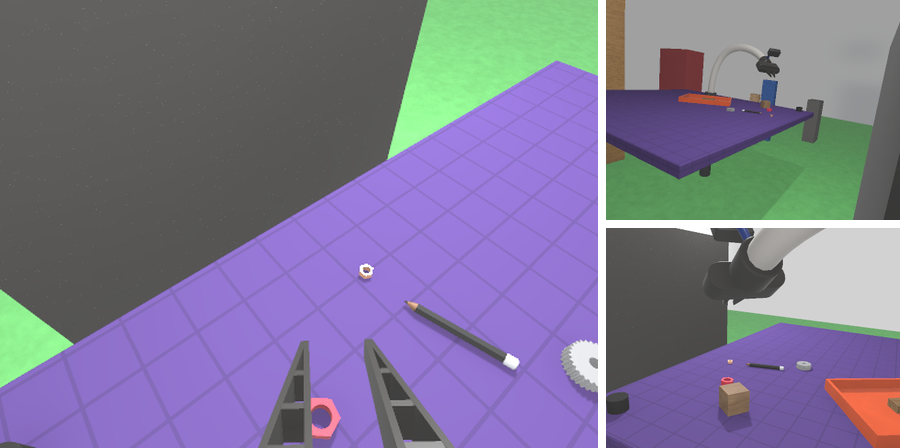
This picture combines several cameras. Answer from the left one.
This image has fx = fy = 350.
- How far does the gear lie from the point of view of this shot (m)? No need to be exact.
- Around 0.29 meters.
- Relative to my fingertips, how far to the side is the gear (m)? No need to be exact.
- Right: 0.22 meters.
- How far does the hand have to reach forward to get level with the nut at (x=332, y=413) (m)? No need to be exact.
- Around 0.10 meters.
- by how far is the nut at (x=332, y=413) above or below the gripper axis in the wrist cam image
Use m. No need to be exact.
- Down: 0.14 meters.
